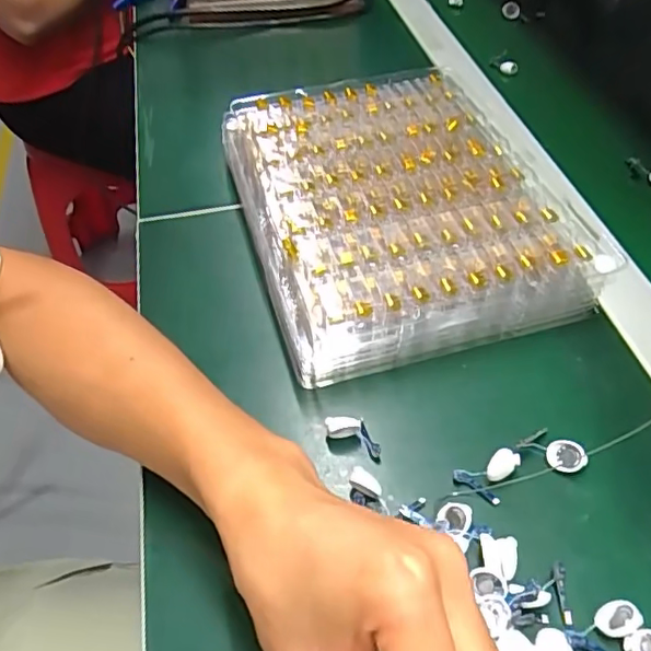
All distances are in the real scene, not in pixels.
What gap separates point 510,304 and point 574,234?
0.224ft

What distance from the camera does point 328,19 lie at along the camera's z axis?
0.719 metres

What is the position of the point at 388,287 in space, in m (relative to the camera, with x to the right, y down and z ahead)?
(0.037, -0.023, 0.364)

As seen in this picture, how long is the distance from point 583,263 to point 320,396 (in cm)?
18.0

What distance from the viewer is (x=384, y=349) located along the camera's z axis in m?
0.357

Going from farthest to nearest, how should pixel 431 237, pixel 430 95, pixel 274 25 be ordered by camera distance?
pixel 274 25, pixel 430 95, pixel 431 237

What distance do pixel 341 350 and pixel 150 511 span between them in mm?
133

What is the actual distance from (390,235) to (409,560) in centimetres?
23.6

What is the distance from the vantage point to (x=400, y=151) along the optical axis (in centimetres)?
45.3

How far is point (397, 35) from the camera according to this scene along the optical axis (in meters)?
0.673

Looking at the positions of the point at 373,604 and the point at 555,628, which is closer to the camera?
the point at 373,604

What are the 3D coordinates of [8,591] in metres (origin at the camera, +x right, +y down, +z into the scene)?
(-0.238, 0.199, 0.467)

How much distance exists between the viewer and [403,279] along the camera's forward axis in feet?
1.212

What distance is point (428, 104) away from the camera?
500 mm

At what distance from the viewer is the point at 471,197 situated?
0.421m

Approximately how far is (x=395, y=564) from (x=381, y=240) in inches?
9.25

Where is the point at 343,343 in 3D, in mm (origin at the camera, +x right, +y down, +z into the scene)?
(10, 10, 355)

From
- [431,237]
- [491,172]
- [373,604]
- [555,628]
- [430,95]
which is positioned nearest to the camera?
[373,604]

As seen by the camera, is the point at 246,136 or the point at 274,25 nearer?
the point at 246,136

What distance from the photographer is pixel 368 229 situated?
399 mm

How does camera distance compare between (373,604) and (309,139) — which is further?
(309,139)

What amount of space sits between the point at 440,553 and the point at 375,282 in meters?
0.190

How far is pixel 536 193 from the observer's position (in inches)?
16.60
